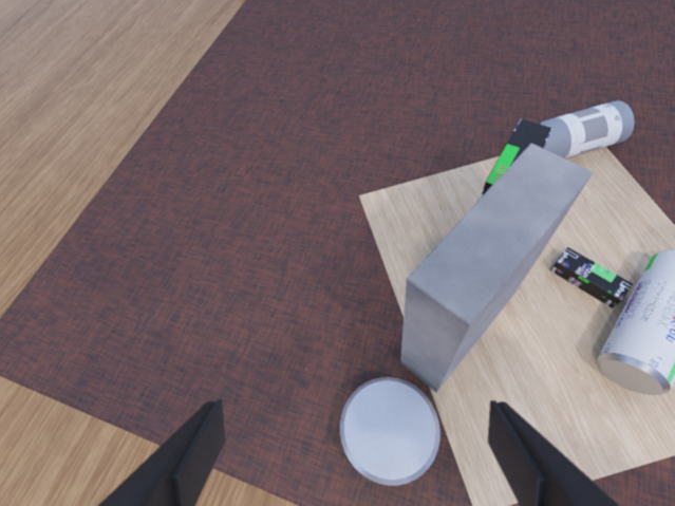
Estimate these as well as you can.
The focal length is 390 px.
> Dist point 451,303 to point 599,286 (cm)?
25.6 cm
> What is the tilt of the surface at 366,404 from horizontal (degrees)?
0°
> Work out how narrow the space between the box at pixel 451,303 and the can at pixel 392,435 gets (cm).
1.4 cm
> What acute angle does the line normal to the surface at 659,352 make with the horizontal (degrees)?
85°
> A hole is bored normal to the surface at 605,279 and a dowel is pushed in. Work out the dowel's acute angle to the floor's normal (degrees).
0°
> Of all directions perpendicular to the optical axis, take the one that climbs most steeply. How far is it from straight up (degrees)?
59°
